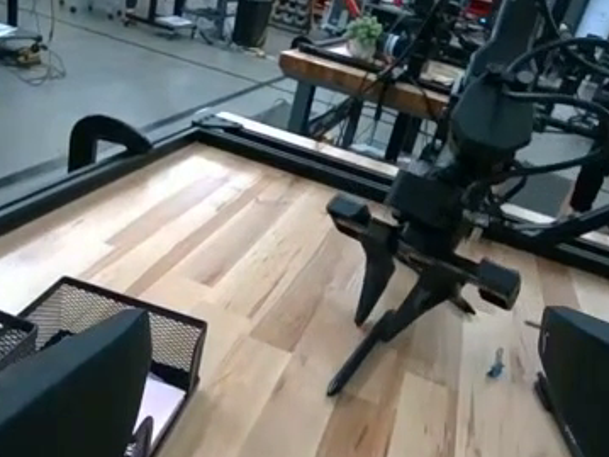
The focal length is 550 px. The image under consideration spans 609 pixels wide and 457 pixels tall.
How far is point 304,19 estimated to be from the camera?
5489 mm

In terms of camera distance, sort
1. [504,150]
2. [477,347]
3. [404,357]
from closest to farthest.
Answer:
[504,150] → [404,357] → [477,347]

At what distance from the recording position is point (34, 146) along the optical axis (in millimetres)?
2903

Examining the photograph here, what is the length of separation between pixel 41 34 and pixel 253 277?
5141 mm

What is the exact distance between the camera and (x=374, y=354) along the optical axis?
455mm

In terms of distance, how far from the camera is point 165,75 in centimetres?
468.8

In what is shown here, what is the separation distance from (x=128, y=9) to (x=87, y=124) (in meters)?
5.75

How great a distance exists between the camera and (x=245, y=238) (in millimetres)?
588

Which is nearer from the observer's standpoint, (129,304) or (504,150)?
(129,304)

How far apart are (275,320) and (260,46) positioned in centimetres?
569.4

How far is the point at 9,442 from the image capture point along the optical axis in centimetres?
6.1

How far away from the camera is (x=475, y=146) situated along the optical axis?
0.42 metres

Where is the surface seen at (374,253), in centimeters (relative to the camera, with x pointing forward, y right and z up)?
(47.6, 6.0, -2.2)

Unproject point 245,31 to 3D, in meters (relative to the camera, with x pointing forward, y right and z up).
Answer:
(5.662, -0.610, 2.013)

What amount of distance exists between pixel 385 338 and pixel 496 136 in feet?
0.61

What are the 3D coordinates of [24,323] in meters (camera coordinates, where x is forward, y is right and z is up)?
(0.247, -0.127, -0.043)

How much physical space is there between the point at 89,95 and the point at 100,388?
4129 millimetres

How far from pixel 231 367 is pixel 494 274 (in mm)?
232

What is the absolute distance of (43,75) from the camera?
13.266 feet

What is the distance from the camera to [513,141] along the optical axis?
16.59 inches

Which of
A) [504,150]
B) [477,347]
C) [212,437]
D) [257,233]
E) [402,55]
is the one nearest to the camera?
[212,437]

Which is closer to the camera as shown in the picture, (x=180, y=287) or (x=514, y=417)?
(x=514, y=417)

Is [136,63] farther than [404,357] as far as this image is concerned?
Yes
